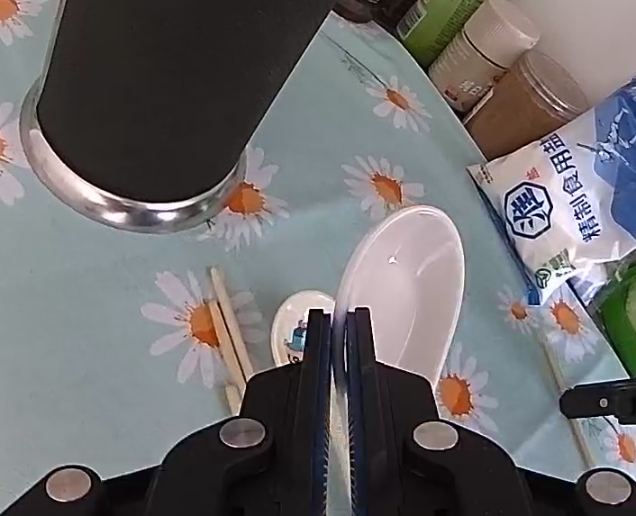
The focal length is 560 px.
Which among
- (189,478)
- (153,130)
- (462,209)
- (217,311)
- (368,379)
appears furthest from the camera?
(462,209)

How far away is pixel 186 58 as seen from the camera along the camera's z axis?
0.580ft

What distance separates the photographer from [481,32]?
1.251 ft

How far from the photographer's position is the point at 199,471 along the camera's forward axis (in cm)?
7.1

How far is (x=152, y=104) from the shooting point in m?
0.19

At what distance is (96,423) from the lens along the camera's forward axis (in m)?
0.19

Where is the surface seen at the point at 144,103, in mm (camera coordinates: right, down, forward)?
(-64, -56, 193)

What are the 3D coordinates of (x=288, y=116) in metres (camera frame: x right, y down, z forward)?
(-0.018, -0.087, 0.335)

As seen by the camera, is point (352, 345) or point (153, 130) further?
point (153, 130)

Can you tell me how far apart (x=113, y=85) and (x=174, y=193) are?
0.217ft

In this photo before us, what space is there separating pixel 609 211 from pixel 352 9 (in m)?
0.26

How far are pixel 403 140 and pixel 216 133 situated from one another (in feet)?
0.64

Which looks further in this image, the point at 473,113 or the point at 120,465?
the point at 473,113

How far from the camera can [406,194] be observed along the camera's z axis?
1.146 ft

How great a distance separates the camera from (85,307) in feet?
0.70

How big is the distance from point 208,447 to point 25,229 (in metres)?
0.18

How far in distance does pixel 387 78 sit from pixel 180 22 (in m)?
0.28

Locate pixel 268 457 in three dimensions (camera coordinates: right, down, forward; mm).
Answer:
(-7, 29, 77)

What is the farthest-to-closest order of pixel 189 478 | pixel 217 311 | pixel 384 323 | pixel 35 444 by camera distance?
pixel 217 311 → pixel 35 444 → pixel 384 323 → pixel 189 478

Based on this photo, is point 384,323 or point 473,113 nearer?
point 384,323

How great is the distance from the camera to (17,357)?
0.19 metres

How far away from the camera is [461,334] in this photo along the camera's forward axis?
0.31 meters

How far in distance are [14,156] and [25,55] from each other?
0.07m
